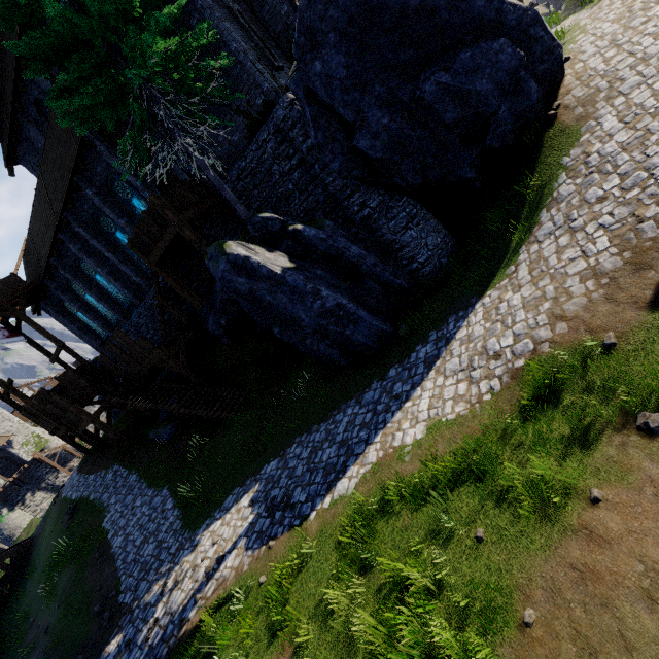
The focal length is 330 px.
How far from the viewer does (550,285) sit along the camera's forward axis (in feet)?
22.7

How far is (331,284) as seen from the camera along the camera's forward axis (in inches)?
440

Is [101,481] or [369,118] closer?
[369,118]

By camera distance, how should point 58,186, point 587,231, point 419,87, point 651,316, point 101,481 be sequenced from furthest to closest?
point 101,481
point 58,186
point 419,87
point 587,231
point 651,316

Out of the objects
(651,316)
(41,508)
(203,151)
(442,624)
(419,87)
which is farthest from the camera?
(41,508)

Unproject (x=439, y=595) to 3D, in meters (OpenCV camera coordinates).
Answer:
(1.57, 3.82, 4.73)

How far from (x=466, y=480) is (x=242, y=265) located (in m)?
8.44

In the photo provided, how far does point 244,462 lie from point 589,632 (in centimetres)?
1085

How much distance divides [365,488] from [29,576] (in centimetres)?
2703

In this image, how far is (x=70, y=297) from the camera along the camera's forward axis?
24.2 m

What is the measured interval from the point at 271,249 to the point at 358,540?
8812 mm

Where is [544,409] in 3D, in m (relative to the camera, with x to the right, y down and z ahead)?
(3.65, 1.36, 5.61)

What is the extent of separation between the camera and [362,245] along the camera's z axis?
39.0 ft

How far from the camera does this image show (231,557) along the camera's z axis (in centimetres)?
881

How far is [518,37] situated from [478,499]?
11.4 meters

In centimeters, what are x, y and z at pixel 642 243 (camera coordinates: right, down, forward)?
(560, -154, 591)

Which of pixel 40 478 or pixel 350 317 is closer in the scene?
pixel 350 317

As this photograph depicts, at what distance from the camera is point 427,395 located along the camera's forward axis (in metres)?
7.94

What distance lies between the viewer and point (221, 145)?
13.6 meters

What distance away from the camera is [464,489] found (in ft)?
18.4

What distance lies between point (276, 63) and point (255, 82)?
1.41 meters

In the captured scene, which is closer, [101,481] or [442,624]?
[442,624]

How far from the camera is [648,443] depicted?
4.30 meters
